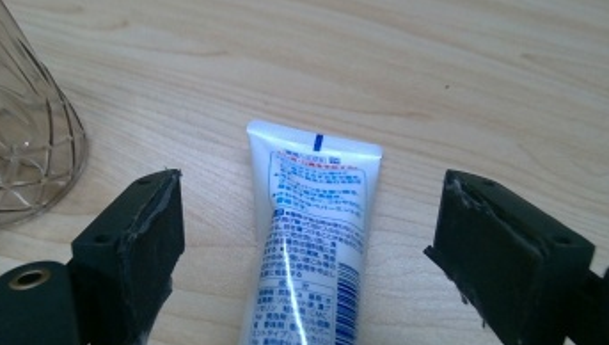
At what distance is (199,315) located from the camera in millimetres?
148

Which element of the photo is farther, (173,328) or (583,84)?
(583,84)

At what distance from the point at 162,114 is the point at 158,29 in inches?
2.46

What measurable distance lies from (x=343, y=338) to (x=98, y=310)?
0.07 m

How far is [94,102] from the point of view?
7.63 inches

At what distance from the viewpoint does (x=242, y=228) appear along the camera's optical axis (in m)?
0.17

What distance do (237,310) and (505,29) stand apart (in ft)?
0.71

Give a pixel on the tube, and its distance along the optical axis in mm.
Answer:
[311,269], 125 mm

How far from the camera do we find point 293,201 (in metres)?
0.14

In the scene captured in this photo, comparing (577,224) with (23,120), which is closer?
(23,120)

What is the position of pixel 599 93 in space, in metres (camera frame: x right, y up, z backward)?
(0.155, 0.042, -0.214)

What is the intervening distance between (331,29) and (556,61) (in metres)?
0.13

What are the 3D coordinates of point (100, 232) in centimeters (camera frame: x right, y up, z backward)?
(-3.7, -1.1, -6.8)

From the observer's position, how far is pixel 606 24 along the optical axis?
0.24m

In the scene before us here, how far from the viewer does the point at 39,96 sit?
139mm

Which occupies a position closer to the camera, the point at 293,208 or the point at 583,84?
the point at 293,208

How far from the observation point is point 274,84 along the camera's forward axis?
8.08 inches

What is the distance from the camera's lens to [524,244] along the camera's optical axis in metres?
0.07
